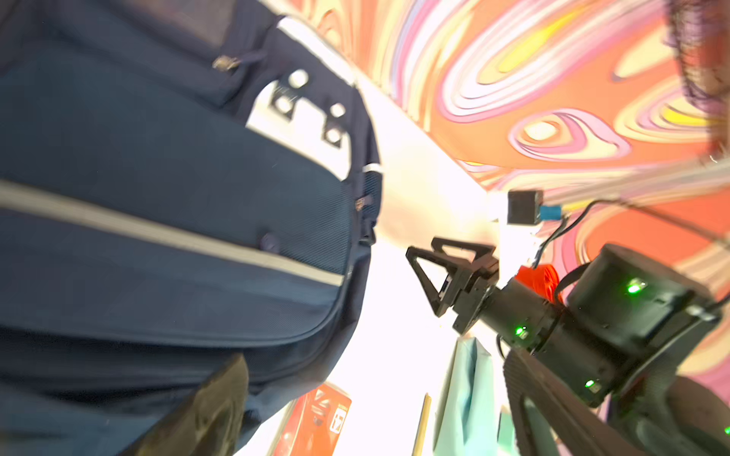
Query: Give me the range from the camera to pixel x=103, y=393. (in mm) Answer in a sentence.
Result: Seen from the camera, pixel x=103, y=393 lies at a depth of 137 mm.
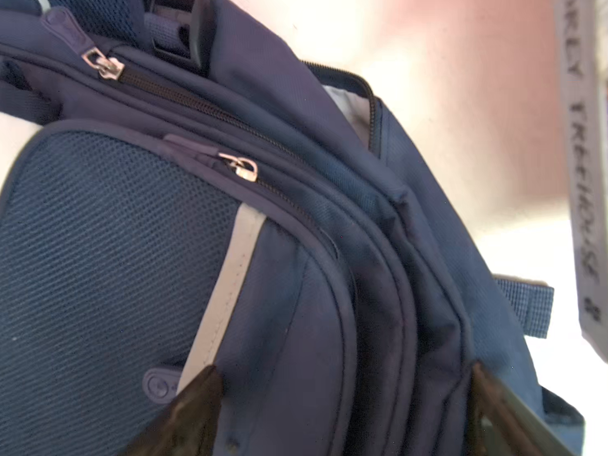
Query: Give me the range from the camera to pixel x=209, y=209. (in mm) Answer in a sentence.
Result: Seen from the camera, pixel x=209, y=209 lies at a depth of 102 mm.
